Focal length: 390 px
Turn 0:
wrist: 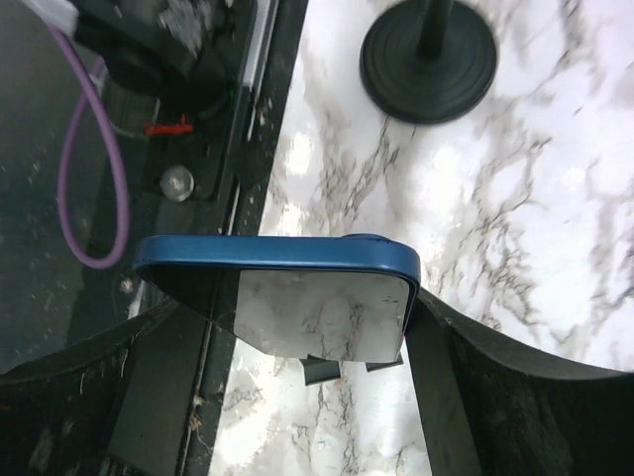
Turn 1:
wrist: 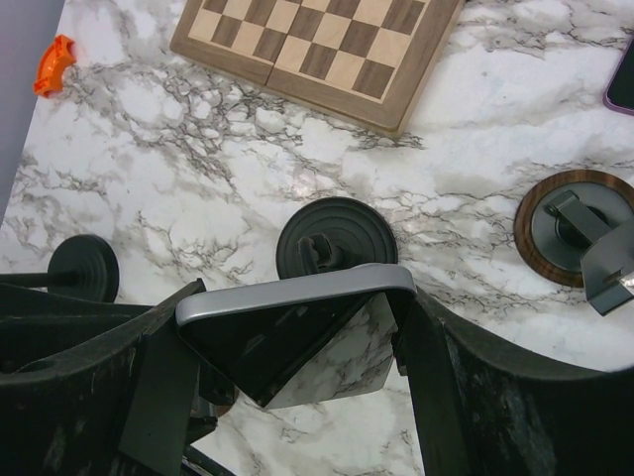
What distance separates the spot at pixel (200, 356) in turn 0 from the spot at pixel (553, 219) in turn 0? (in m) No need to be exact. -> 0.30
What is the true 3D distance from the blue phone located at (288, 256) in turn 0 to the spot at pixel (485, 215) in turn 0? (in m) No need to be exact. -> 0.26
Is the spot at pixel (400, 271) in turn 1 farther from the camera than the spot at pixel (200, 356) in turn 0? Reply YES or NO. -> NO
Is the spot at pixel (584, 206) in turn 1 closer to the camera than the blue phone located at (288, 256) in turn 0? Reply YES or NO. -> NO
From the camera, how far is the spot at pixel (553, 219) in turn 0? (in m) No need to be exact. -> 0.30
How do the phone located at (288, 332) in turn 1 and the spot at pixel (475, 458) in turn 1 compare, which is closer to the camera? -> spot at pixel (475, 458) in turn 1
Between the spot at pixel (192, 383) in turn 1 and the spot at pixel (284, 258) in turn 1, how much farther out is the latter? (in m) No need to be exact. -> 0.24
